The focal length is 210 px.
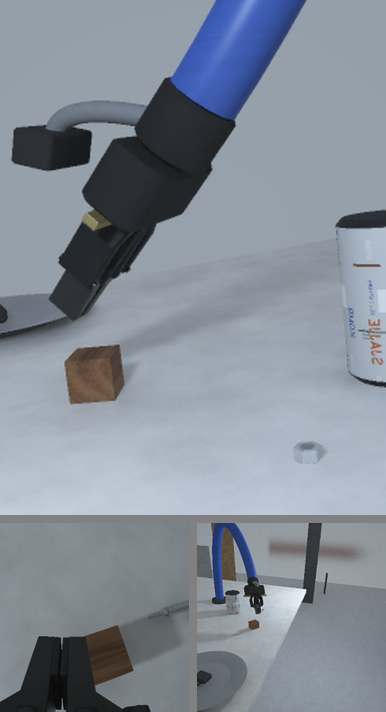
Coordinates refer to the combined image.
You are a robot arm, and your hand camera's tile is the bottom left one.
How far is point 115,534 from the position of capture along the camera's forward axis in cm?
18.6

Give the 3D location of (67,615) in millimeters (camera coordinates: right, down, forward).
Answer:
(-21, -1, 167)

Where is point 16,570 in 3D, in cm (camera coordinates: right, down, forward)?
(-6.7, -4.0, 16.8)

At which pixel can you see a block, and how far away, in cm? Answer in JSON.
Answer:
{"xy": [108, 655], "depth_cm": 13.4}

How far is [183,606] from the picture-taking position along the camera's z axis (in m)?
0.171

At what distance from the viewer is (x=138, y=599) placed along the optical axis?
177mm

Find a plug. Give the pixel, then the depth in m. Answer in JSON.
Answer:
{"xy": [176, 608], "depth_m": 0.170}

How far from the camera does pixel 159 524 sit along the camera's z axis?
0.195 metres

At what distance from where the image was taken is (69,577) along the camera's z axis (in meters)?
0.173

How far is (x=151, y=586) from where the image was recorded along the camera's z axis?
7.11 inches

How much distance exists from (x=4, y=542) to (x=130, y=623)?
13.3cm

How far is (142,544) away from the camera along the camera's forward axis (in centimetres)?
18.8

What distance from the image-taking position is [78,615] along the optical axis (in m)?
0.168
